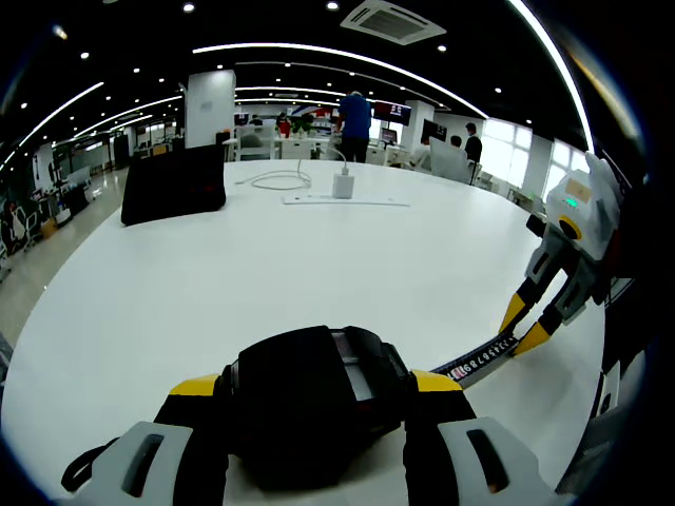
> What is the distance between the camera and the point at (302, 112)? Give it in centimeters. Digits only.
508.7
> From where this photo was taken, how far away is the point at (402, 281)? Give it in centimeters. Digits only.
24.7
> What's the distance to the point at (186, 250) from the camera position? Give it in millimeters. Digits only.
258
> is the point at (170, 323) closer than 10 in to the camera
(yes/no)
Yes
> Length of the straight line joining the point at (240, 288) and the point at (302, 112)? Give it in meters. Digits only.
6.537
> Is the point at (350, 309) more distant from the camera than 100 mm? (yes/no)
Yes
